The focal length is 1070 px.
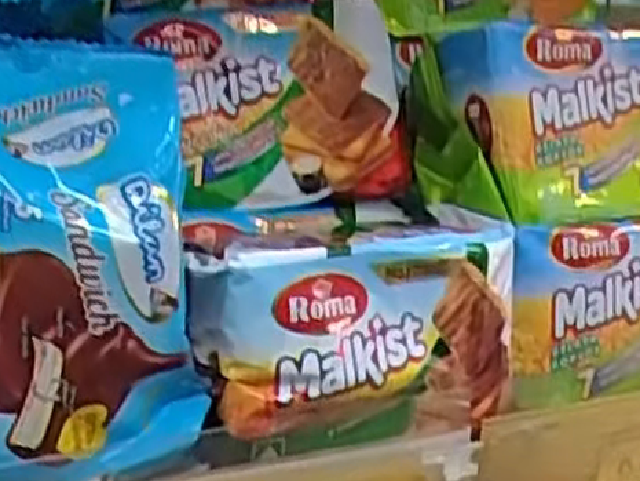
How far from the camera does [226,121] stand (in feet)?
1.29

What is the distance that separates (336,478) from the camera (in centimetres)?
33.4

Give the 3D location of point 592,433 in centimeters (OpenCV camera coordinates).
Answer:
(9.9, 7.0, 38.8)

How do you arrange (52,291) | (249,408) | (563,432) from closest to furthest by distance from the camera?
(52,291) → (249,408) → (563,432)

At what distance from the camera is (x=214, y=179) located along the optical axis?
1.278ft

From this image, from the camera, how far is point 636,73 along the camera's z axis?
0.42 meters

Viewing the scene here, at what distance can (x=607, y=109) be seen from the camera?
16.10 inches

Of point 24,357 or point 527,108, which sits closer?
point 24,357

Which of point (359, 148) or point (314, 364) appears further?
point (359, 148)

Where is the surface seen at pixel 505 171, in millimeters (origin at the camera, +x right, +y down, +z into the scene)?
(68, -25, 388)

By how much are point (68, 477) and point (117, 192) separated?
8.2 cm

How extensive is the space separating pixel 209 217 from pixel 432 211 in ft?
0.28

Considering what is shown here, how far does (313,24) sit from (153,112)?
11.9cm

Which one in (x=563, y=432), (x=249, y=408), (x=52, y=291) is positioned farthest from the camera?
(x=563, y=432)

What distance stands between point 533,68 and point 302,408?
0.514 feet

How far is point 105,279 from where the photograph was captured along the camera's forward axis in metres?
0.29

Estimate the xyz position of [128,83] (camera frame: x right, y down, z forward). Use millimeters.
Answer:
(-57, -47, 317)

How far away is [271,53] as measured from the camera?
0.40 m

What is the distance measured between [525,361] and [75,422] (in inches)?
6.42

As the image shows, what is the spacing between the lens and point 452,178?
41.4cm

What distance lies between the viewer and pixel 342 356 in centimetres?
32.8

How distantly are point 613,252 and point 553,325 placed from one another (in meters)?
0.04

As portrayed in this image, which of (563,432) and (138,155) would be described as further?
(563,432)
